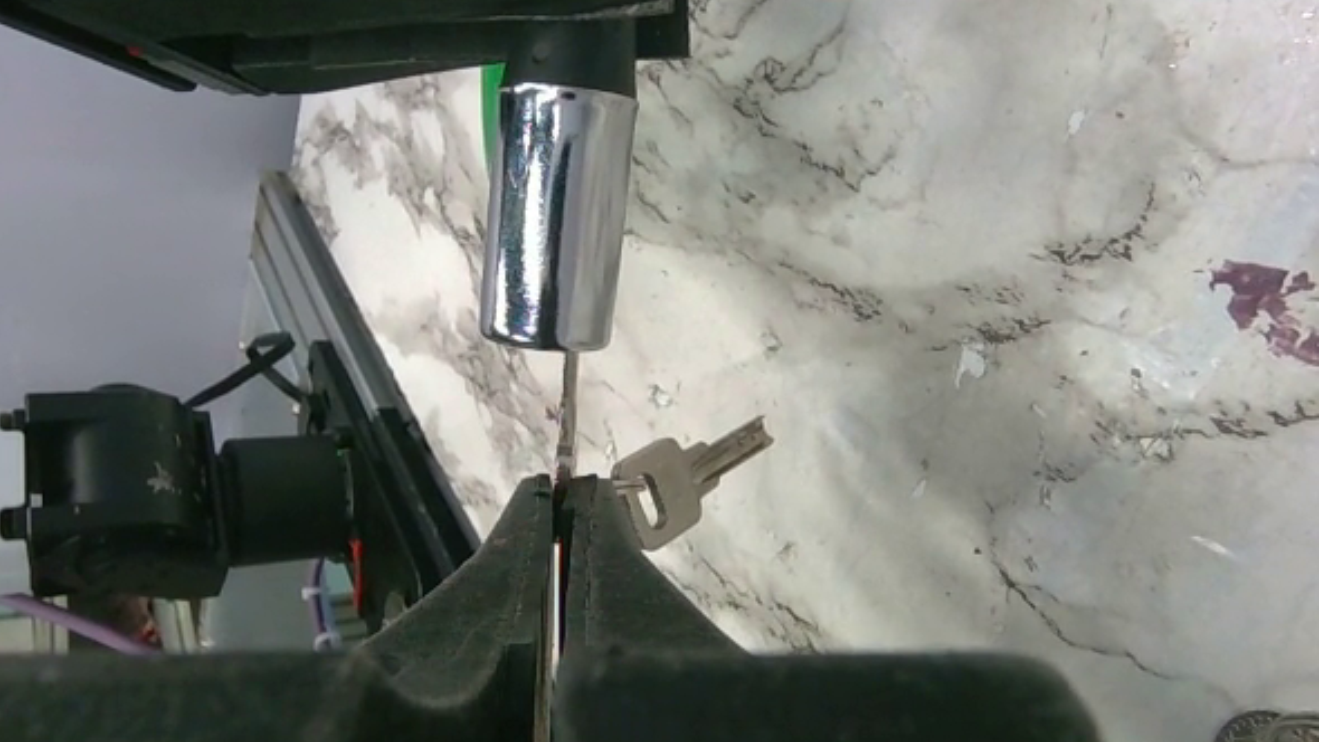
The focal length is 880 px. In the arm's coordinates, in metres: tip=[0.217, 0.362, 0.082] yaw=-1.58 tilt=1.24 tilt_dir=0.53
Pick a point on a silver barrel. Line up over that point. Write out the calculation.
Silver barrel: pixel (566, 137)
Spot straight below the gripper: (849, 485)
Gap right in the image ≈ 0.022 m (measured parallel to the ground, though from here the point appears left of the landing spot)
Gap up in the image ≈ 0.053 m
Image right, in the arm's axes = (cos(yaw), sin(yaw)) = (cos(-1.58), sin(-1.58)) = (-0.009, -1.000)
Image up, in the arm's axes = (-sin(yaw), cos(yaw)) = (1.000, -0.009)
Move = gap right × image right + gap up × image up = 0.022 × (-0.009, -1.000) + 0.053 × (1.000, -0.009) = (0.053, -0.022) m
Goal = tip + move = (0.217, 0.362) + (0.053, -0.022) = (0.270, 0.340) m
Length of the move = √(0.053² + (-0.022)²) = 0.057 m
Lined up before the move (within 0.02 m)? 0.057 ≥ 0.02, so no
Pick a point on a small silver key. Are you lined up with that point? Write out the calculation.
Small silver key: pixel (665, 477)
Spot straight below the gripper: (849, 485)
Gap right in the image ≈ 0.003 m
Gap up in the image ≈ 0.003 m
Image right, in the arm's axes = (cos(yaw), sin(yaw)) = (cos(-1.58), sin(-1.58)) = (-0.009, -1.000)
Image up, in the arm's axes = (-sin(yaw), cos(yaw)) = (1.000, -0.009)
Move = gap right × image right + gap up × image up = 0.003 × (-0.009, -1.000) + 0.003 × (1.000, -0.009) = (0.003, -0.003) m
Goal = tip + move = (0.217, 0.362) + (0.003, -0.003) = (0.220, 0.359) m
Length of the move = √(0.003² + (-0.003)²) = 0.004 m
Lined up (within 0.02 m)? 0.004 < 0.02, so yes
